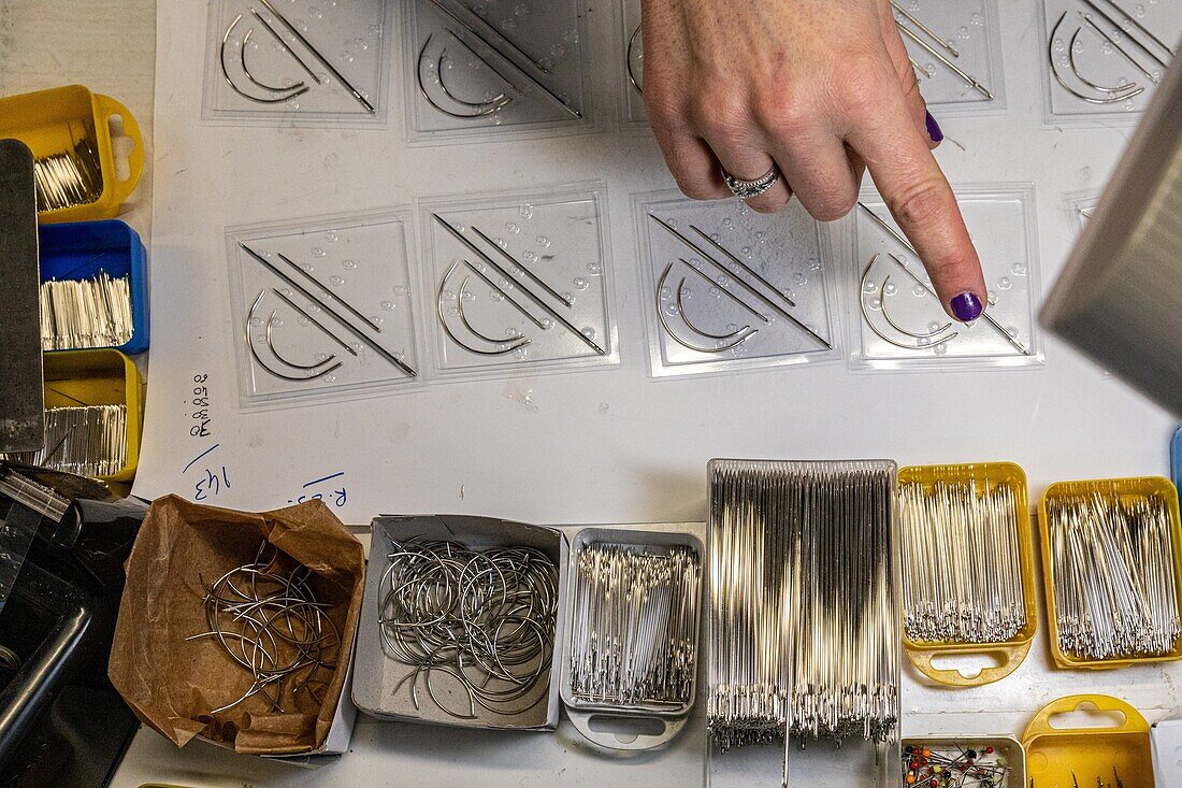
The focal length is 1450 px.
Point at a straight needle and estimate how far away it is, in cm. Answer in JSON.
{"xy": [736, 280], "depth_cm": 50.4}
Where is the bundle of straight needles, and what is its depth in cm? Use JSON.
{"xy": [802, 602], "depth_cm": 41.7}
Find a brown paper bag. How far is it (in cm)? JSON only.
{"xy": [202, 661], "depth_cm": 47.5}
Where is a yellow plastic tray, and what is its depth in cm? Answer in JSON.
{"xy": [1026, 553], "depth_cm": 44.4}
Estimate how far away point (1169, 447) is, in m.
0.47
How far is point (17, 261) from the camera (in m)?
0.49
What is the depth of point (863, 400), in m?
0.49
